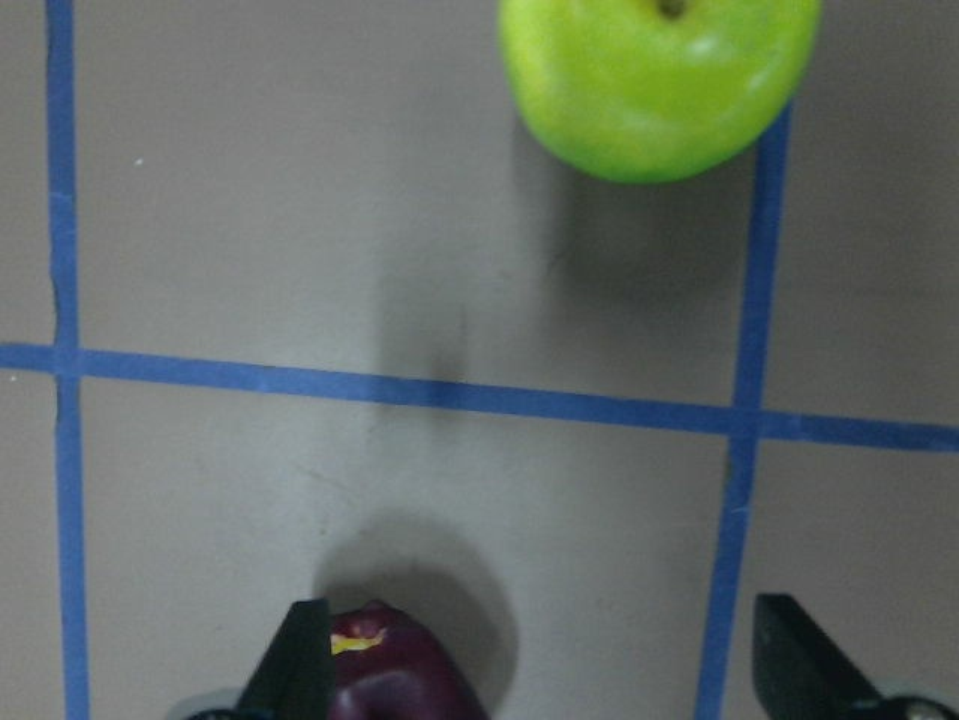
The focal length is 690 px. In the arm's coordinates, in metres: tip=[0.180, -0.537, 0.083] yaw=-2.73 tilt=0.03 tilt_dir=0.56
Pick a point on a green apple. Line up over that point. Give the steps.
Green apple: at (645, 90)
Spot straight below the gripper: (527, 493)
Offset right in the picture ≈ 0.028 m
Offset up in the picture ≈ 0.120 m
Picture right, in the arm's axes = (cos(yaw), sin(yaw)) = (cos(-2.73), sin(-2.73)) = (-0.916, -0.400)
Picture up, in the arm's axes = (-sin(yaw), cos(yaw)) = (0.400, -0.916)
Move = offset right · picture right + offset up · picture up = 0.028 · (-0.916, -0.400) + 0.120 · (0.400, -0.916) = (0.022, -0.121) m
Target = tip + move = (0.180, -0.537) + (0.022, -0.121) = (0.202, -0.658) m
Length of the move = √(0.022² + (-0.121)²) = 0.123 m
Lined up already (within 0.02 m)? 0.123 ≥ 0.02, so no
